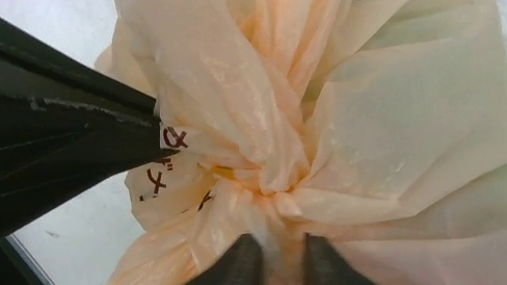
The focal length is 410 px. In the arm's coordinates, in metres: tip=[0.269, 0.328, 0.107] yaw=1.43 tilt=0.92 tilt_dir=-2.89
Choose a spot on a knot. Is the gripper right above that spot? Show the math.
Knot: pixel (270, 183)
Going straight down, the gripper lands at: (355, 212)
Offset right in the image: about 0.006 m (as if seen from straight overhead; perspective puts the point's pixel left of the landing spot)
Offset up in the image: about 0.020 m
Image right, in the arm's axes = (cos(yaw), sin(yaw)) = (cos(1.43), sin(1.43)) = (0.140, 0.990)
Image up, in the arm's axes = (-sin(yaw), cos(yaw)) = (-0.990, 0.140)
Move = offset right * image right + offset up * image up = 0.006 * (0.140, 0.990) + 0.020 * (-0.990, 0.140) = (-0.019, 0.009) m
Goal = tip + move = (0.269, 0.328) + (-0.019, 0.009) = (0.250, 0.337) m
Distance to move = sqrt((-0.019)^2 + 0.009^2) = 0.021 m
Lined up (within 0.02 m)? 0.021 >= 0.02, so no
